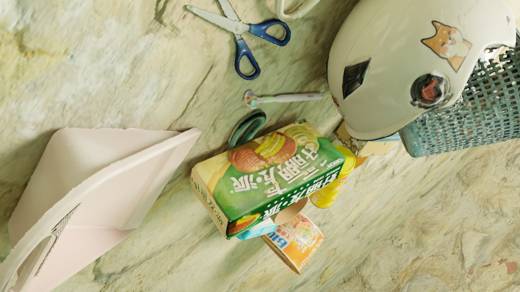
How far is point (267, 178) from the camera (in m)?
0.59
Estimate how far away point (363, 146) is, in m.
0.84
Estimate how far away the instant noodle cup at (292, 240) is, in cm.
97.5
